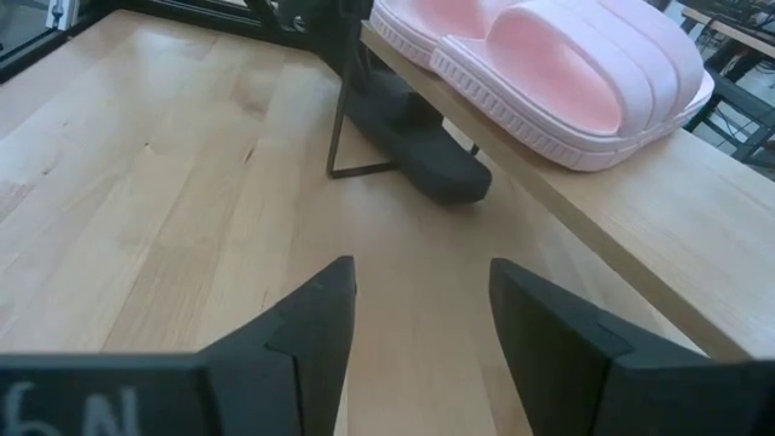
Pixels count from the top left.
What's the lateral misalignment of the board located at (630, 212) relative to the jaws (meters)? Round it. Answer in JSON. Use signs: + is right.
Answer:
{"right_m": 0.10}
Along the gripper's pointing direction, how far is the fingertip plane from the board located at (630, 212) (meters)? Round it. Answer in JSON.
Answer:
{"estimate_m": 0.08}
